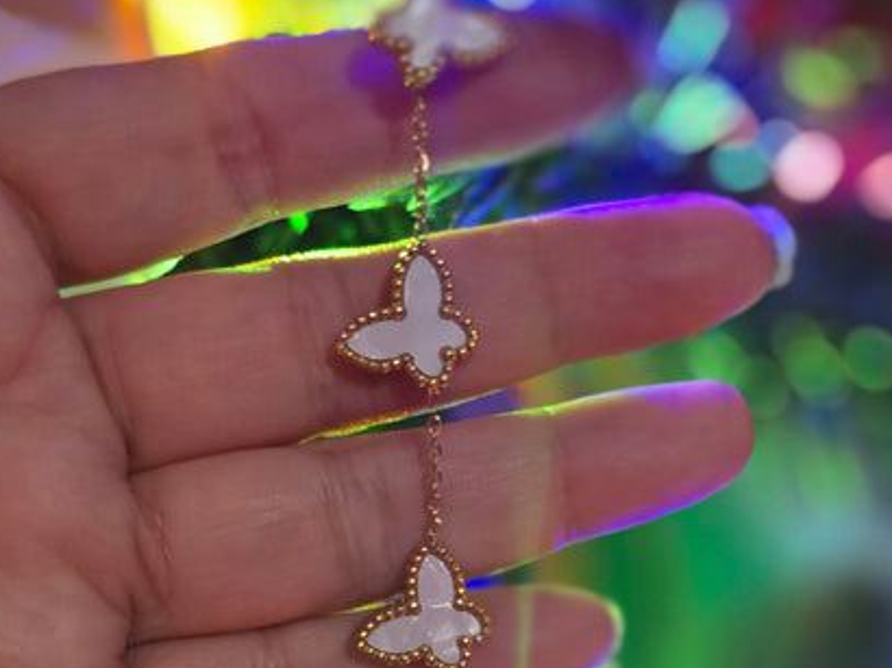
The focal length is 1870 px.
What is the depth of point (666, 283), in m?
0.216
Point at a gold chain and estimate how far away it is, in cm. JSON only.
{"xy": [434, 532], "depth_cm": 21.1}
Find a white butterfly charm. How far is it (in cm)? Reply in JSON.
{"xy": [414, 323], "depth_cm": 20.7}
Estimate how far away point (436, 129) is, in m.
0.215
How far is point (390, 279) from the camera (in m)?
0.211
